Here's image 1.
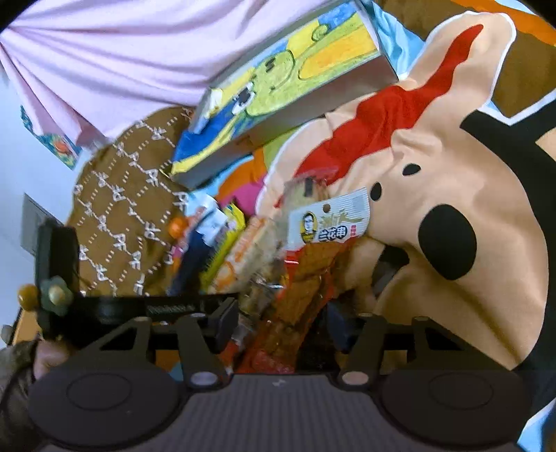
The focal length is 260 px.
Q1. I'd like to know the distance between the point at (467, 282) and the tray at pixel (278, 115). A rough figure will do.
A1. It comes to 23 centimeters.

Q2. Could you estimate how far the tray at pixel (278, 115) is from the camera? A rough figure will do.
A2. It's roughly 24 centimeters from the lens.

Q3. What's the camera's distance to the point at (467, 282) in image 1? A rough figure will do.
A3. It's roughly 9 centimeters from the lens.

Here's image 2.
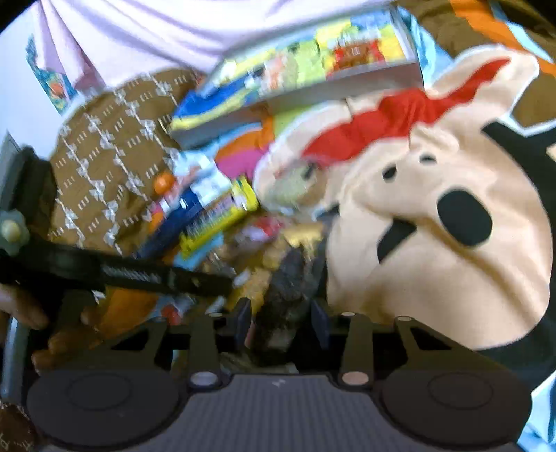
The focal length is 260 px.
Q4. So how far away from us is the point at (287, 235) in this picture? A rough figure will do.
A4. Maybe 20 centimeters.

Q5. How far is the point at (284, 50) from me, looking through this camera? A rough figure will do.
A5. It's 37 centimeters away.

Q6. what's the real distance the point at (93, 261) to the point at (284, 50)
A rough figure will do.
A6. They're about 45 centimeters apart.

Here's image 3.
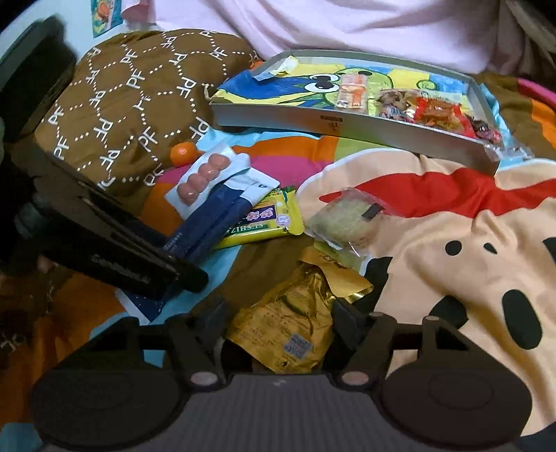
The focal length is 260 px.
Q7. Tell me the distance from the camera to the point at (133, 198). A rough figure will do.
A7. The depth is 26 centimeters.

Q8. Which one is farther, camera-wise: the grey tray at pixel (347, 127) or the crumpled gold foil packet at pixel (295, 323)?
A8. the grey tray

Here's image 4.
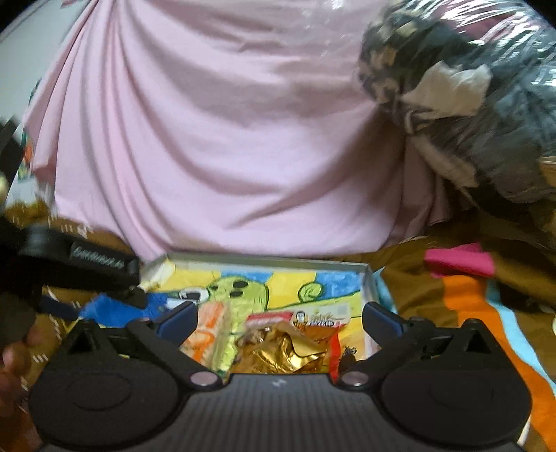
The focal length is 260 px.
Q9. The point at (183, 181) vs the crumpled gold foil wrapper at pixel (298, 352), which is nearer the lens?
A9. The crumpled gold foil wrapper at pixel (298, 352) is closer to the camera.

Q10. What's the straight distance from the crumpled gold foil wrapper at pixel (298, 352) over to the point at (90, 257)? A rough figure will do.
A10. Somewhere around 19 centimeters.

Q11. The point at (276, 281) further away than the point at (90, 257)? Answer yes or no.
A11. Yes

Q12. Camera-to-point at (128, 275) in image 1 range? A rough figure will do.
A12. 39 centimeters, roughly.

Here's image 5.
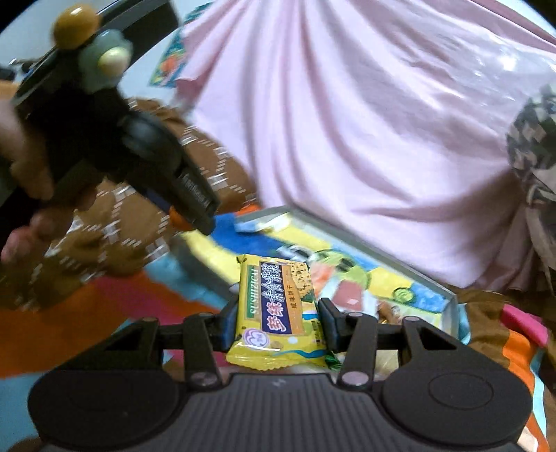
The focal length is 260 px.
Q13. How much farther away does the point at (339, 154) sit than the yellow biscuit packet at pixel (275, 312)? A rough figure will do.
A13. The point at (339, 154) is 36 centimeters farther back.

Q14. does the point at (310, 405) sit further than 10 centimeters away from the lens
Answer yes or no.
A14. No

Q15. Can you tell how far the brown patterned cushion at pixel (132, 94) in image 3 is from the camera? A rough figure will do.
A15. 30 centimeters.

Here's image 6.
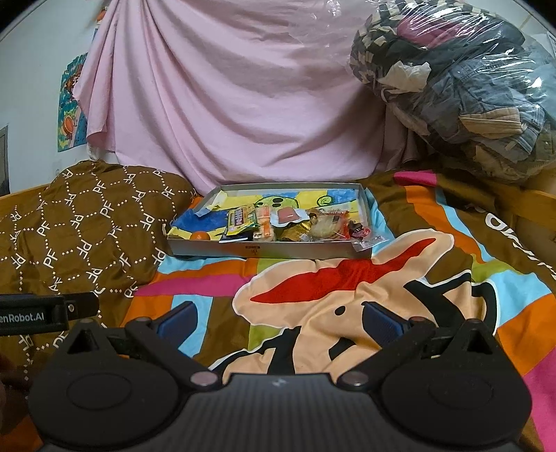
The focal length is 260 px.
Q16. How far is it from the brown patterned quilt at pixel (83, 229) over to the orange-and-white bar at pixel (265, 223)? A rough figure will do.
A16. My estimate is 36 centimeters.

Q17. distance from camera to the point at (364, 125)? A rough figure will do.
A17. Roughly 63 centimeters from the viewpoint.

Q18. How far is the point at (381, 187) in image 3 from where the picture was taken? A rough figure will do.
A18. Close to 22 centimeters.

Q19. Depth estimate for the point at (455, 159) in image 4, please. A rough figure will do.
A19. About 29 centimeters.

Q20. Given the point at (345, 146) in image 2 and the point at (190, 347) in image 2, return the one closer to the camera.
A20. It's the point at (190, 347) in image 2.

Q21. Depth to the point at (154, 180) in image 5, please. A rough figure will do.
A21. About 12 centimeters.

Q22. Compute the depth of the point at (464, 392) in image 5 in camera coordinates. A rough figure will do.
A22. Estimated at 4 centimeters.

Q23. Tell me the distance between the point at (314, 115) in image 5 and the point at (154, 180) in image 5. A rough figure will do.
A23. roughly 47 centimeters

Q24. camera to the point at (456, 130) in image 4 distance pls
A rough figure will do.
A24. Approximately 25 centimeters.

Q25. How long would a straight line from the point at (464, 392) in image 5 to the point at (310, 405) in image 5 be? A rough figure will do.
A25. I get 4 centimeters.

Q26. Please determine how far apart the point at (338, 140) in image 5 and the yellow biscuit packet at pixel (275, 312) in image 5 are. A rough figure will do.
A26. About 44 centimeters.

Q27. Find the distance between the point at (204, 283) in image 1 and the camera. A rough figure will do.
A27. I'd say 28 centimeters.

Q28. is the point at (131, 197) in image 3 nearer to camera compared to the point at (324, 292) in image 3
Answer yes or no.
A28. No

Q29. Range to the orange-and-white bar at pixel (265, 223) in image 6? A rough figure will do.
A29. 44 centimeters from the camera.

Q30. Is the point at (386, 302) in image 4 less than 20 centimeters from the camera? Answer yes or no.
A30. No

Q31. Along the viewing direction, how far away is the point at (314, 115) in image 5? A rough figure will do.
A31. Depth: 50 centimeters.

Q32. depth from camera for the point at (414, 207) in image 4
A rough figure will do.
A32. Looks like 43 centimeters.

